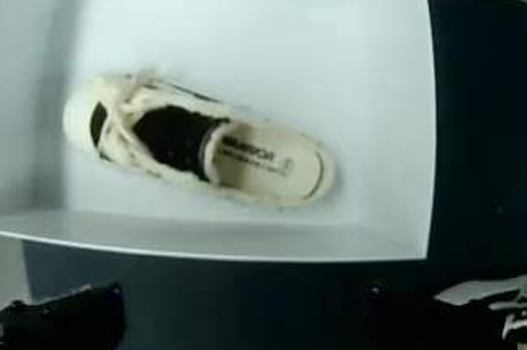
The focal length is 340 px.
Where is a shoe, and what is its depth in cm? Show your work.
Pixel: (140, 122)
Edges: (184, 183), (215, 100)
Size in the image = sqrt((215 - 184)^2 + (183 - 100)^2) = 89 px
Real size: about 7.2 cm
Depth = focal length * real size / size in the image = 340 * 7.2 / 89 = 27.5 cm
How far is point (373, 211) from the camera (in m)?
0.305
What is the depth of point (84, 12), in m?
0.337
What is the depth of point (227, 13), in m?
0.338
